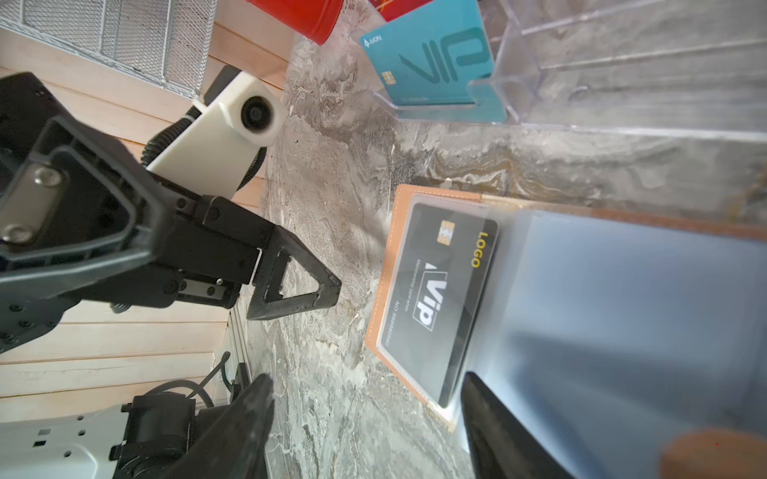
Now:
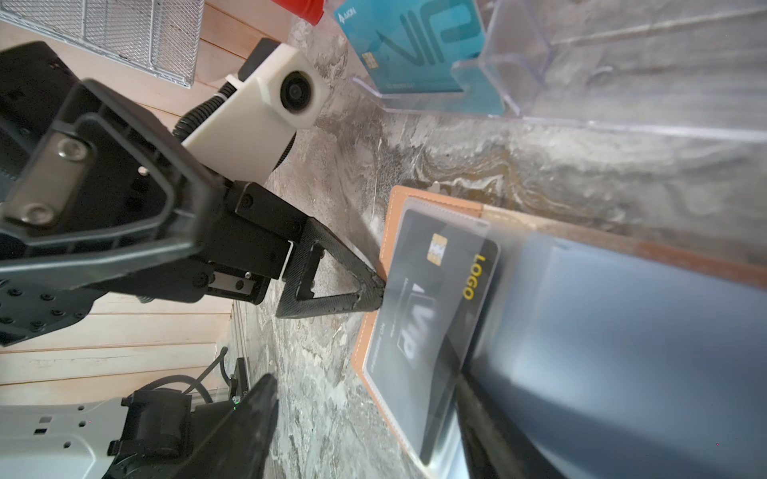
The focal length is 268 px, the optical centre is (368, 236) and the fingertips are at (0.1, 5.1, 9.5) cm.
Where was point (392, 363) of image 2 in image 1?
[408, 333]
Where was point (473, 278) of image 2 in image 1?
[479, 251]
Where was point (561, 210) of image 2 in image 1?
[554, 193]
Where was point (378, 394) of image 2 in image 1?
[396, 364]
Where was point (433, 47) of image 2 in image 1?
[449, 69]
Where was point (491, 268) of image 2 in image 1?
[493, 241]
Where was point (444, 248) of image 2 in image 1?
[453, 231]
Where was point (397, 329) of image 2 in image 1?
[412, 303]
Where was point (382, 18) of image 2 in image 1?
[405, 44]
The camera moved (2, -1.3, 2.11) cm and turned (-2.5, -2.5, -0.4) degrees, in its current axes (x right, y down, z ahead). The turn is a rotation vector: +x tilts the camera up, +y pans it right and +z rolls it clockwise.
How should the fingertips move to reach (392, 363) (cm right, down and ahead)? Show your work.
In image 1: (408, 333)
Lens distortion: small
With the camera's turn undone = (408, 333) rotated by (2.5, 2.5, 0.4) degrees = (419, 321)
Parallax in y = 321 - 363 = -42 px
Pixels from centre = 321 - 236 = 85 px
Depth = (focal length * move down - pixels from centre * move ahead) / parallax = (268 * (-1.3) - 85 * 2.11) / (-42) = (-348.4 - 179.35) / (-42) = -527.75 / (-42) = 12.6 cm
Right of the camera ≈ 1.1 cm
Down from the camera ≈ 5.5 cm
Offset = (right, down, depth) - fingertips = (1.1, 5.5, 12.6) - (0.1, 5.1, 9.5) = (1.0, 0.4, 3.1) cm
Between the fingers? no
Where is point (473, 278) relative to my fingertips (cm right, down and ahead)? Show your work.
In image 1: (479, 251)
Lens distortion: small
With the camera's turn undone = (479, 251) rotated by (2.5, 2.5, 0.4) degrees = (493, 240)
Parallax in y = 240 - 278 = -38 px
Pixels from centre = 240 - 236 = 4 px
Depth = (focal length * move down - pixels from centre * move ahead) / parallax = (268 * (-1.3) - 4 * 2.11) / (-38) = (-348.4 - 8.44) / (-38) = -356.84 / (-38) = 9.4 cm
Right of the camera = (x - centre x) * depth / focal length = (473 - 368) * 9.4 / 268 = 3.7 cm
Down from the camera = (y - centre y) * depth / focal length = (278 - 236) * 9.4 / 268 = 1.5 cm
Offset = (right, down, depth) - fingertips = (3.7, 1.5, 9.4) - (0.1, 5.1, 9.5) = (3.6, -3.6, -0.1) cm
Between the fingers? no
